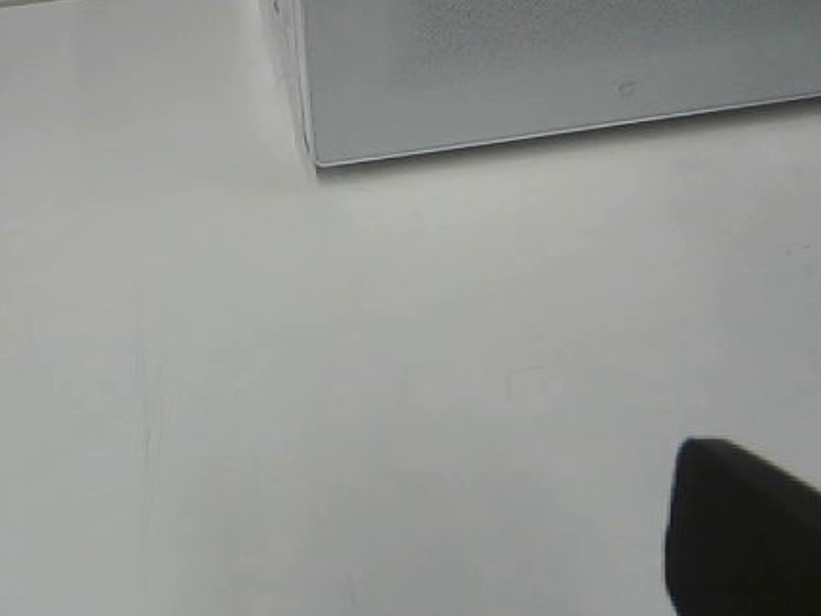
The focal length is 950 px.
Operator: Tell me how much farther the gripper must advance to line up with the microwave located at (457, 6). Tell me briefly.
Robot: 0.380 m more.
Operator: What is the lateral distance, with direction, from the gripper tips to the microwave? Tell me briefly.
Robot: I'd say 0.083 m to the right.
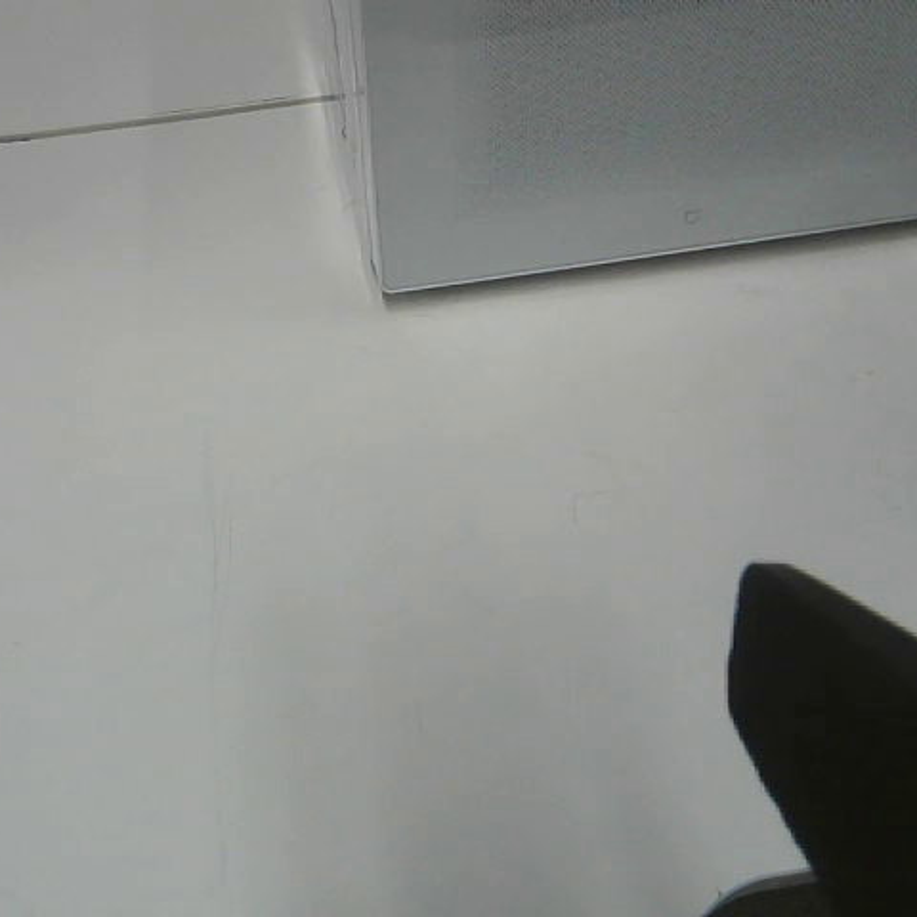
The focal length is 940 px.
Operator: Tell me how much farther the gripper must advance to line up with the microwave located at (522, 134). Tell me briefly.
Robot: 0.379 m more.
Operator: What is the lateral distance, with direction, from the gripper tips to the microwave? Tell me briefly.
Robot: I'd say 0.083 m to the right.
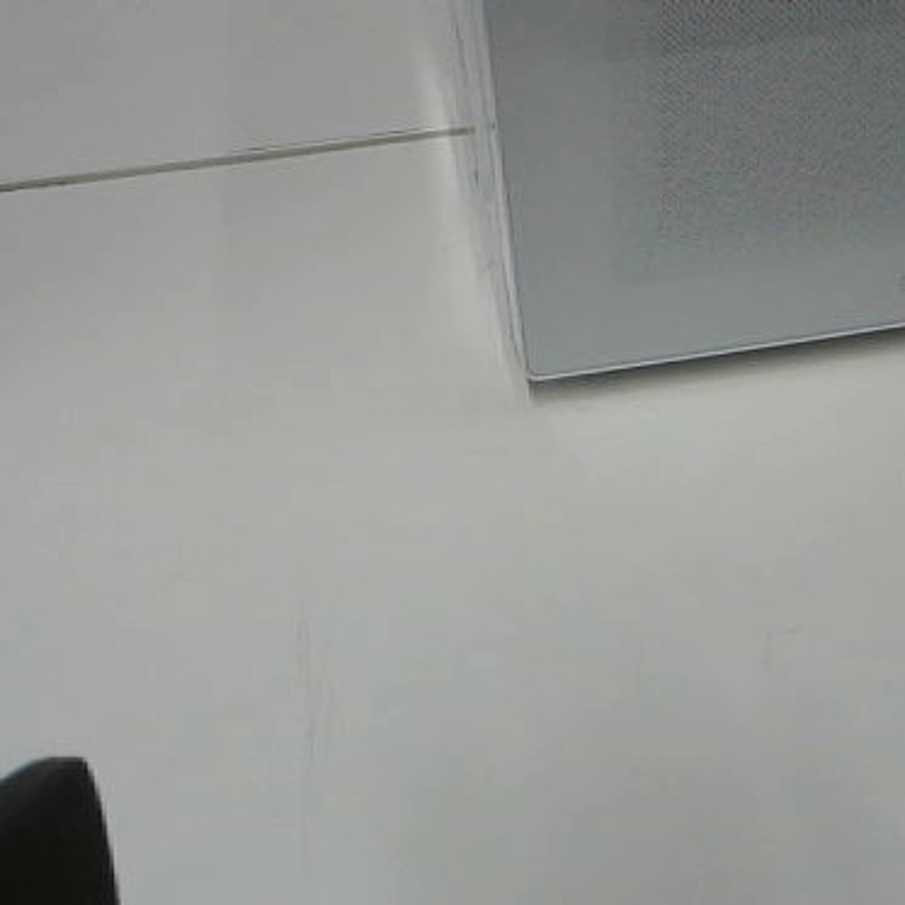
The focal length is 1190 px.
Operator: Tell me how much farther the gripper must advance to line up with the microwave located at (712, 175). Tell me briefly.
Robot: 0.376 m more.
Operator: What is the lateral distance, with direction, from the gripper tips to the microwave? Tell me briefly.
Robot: I'd say 0.049 m to the right.
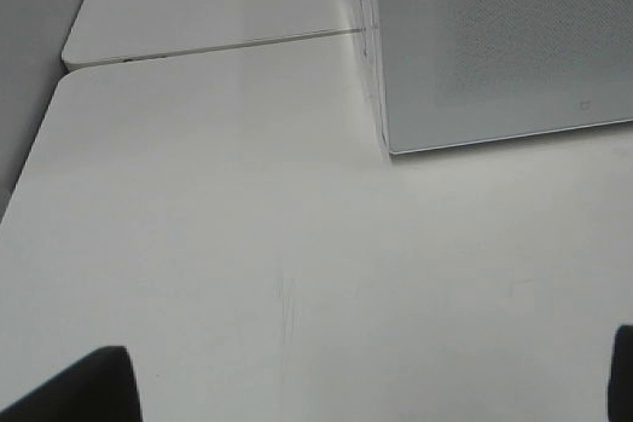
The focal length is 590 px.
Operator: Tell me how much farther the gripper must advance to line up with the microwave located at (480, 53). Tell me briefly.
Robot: 0.376 m more.
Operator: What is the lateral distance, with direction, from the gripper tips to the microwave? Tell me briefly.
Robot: I'd say 0.085 m to the right.
